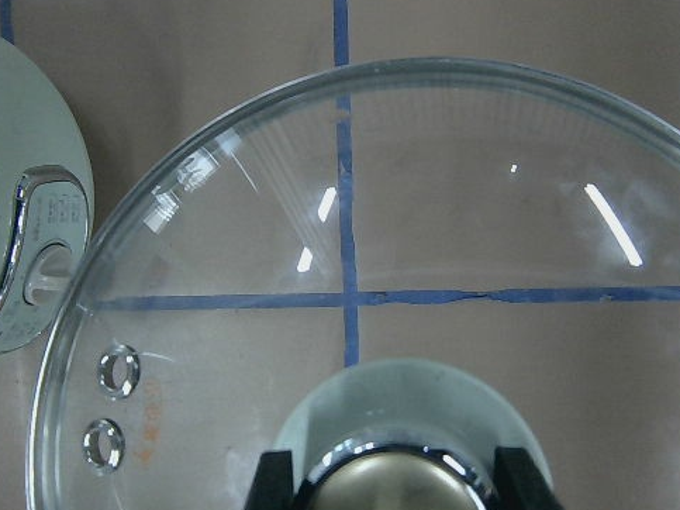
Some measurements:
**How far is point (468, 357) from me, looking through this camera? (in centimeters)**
45.7

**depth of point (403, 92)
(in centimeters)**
21.4

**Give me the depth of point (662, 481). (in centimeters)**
45.1

